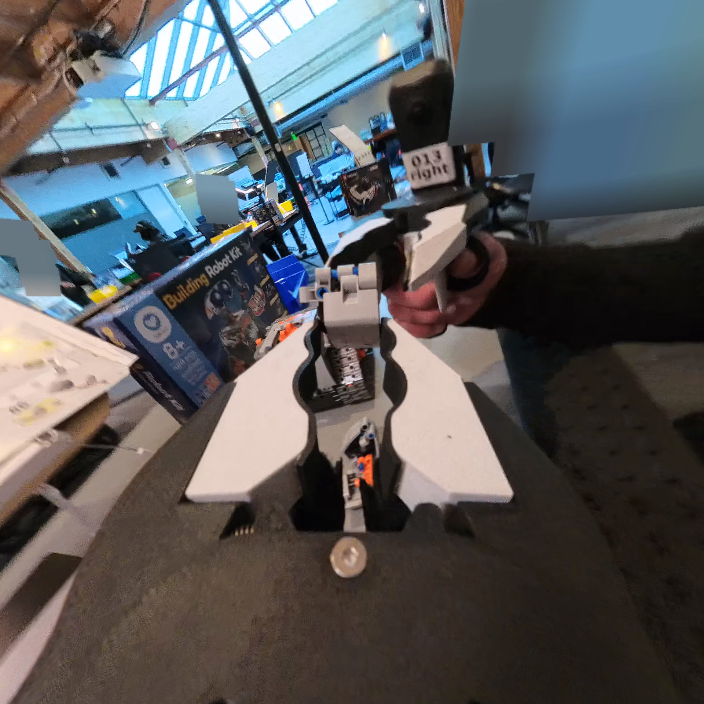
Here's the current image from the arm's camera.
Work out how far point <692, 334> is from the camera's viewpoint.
~10.2 inches

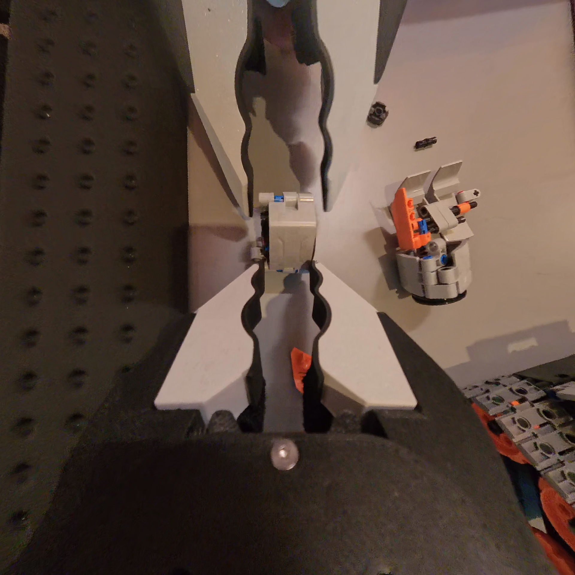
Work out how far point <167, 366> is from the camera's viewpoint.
~2.8 inches

